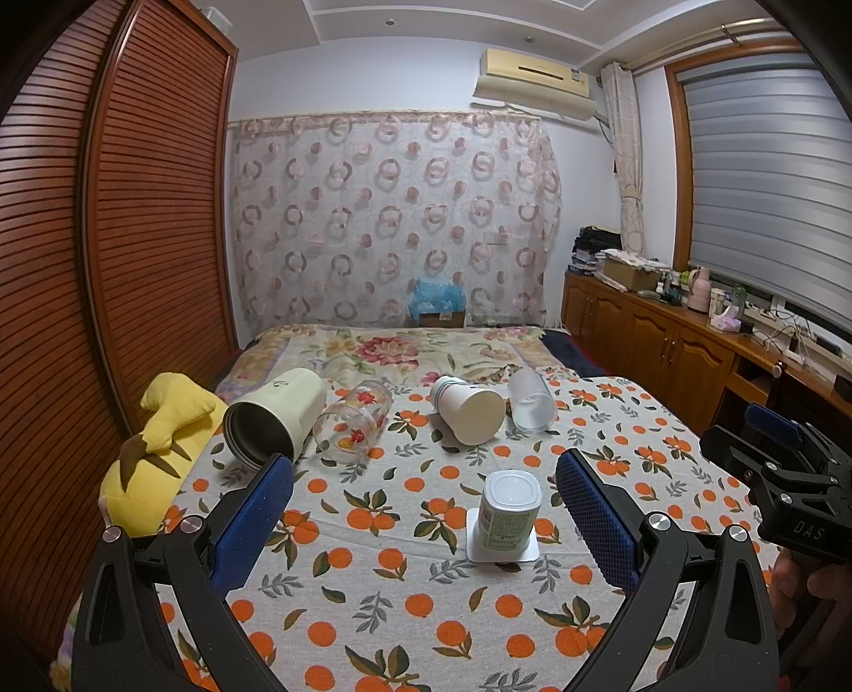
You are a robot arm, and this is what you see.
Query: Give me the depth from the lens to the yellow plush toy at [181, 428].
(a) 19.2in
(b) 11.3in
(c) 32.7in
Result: (a)
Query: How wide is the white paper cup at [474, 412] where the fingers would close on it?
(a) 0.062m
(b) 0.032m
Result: (a)
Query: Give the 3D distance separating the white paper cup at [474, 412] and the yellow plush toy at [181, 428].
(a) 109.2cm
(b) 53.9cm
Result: (b)
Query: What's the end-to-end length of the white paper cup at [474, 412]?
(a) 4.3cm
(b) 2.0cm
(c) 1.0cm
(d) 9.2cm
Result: (d)
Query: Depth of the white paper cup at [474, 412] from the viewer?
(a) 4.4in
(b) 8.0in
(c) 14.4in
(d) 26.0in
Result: (c)
